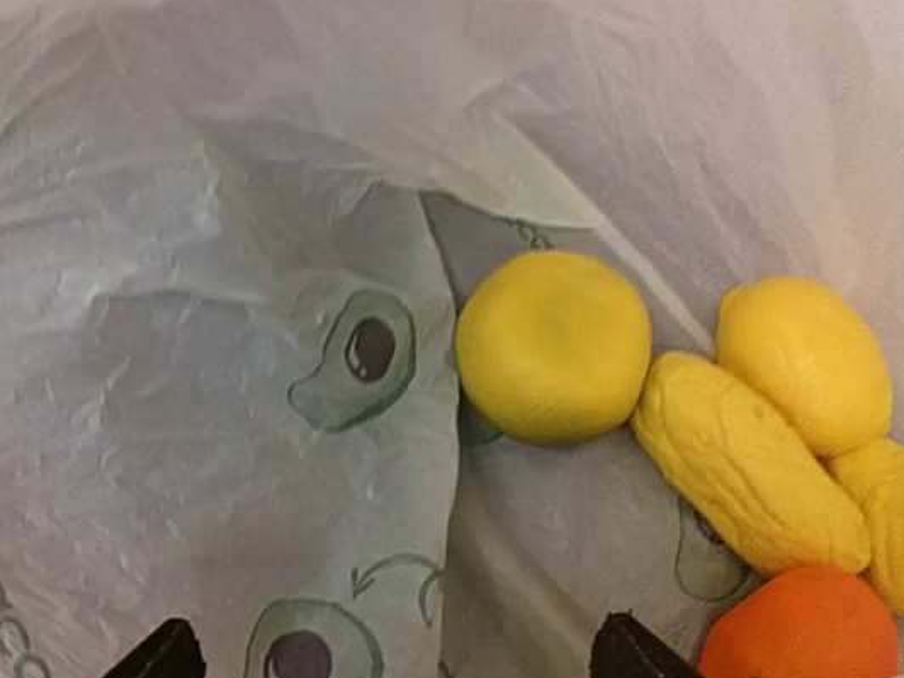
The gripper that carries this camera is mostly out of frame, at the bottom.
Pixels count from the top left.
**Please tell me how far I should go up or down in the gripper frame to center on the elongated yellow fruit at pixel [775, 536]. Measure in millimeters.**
Down: 43 millimeters

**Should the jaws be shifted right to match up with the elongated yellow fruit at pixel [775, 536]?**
Yep

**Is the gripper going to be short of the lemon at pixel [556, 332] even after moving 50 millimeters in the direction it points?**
Yep

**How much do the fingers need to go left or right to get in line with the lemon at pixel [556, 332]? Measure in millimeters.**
Right: 54 millimeters

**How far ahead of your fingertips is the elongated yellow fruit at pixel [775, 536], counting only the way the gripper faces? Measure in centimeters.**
6.4 centimeters

